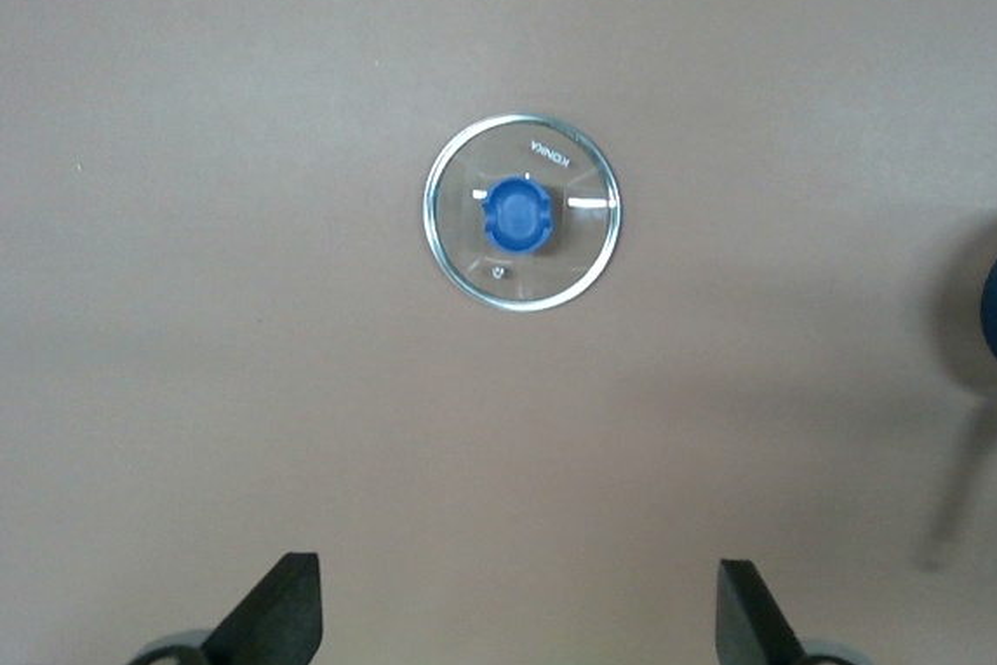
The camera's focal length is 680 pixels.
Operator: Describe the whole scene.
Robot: A round, clear lid with a shiny rim and a central knob lies on a plain greyish-beige surface. Two dark gripper fingers reach in from the bottom edge. At the right edge, part of a dark blue object is visible, along with a shadow.
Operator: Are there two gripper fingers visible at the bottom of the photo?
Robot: Yes, two dark ones.
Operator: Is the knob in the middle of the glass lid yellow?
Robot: No, it's blue.
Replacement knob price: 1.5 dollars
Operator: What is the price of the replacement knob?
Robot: 1.5 dollars
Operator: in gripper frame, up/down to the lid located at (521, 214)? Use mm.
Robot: Up by 132 millimeters
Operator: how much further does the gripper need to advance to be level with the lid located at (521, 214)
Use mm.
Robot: About 392 millimeters
